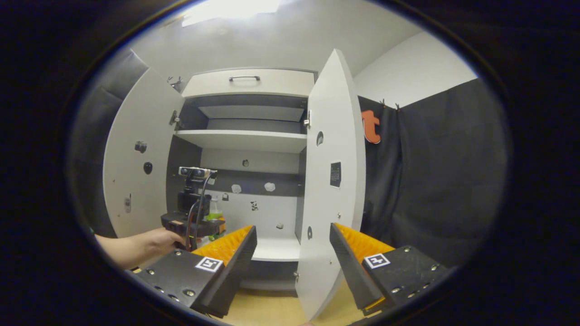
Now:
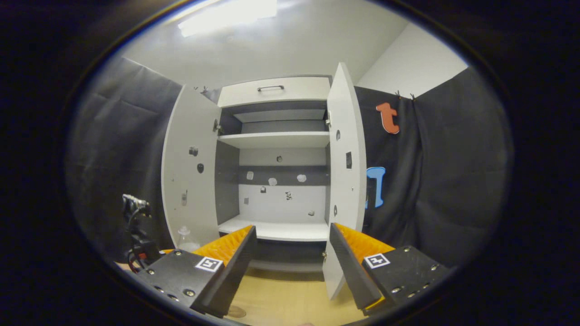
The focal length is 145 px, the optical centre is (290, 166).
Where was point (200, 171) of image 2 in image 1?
[147, 171]
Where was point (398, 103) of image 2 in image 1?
[382, 111]
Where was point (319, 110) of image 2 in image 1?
[297, 110]
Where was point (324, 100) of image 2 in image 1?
[305, 97]
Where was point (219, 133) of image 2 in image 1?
[177, 127]
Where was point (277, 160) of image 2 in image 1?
[243, 164]
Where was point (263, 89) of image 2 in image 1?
[236, 79]
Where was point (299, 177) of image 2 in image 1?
[267, 186]
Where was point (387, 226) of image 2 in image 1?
hidden
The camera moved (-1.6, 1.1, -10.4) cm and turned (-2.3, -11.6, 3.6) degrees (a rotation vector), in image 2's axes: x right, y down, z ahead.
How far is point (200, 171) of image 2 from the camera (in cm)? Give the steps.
Match in image 1: (147, 171)
Lens distortion: too large to triangulate
Estimated depth ~ 42.0 cm
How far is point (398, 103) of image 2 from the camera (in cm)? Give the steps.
Match in image 1: (382, 111)
Lens distortion: too large to triangulate
Estimated depth ~ 82.1 cm
